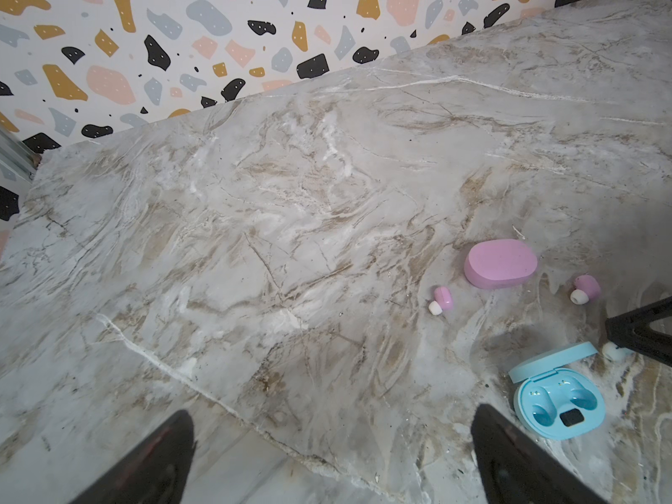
<question>Should a planner that only sees the right half of the picture be able to grasp the blue charging case seen at (559,406)?</question>
<answer>Yes</answer>
<question>Where should a highlight box go to cover the blue charging case seen at (559,406), left or right?</question>
<answer>Right</answer>
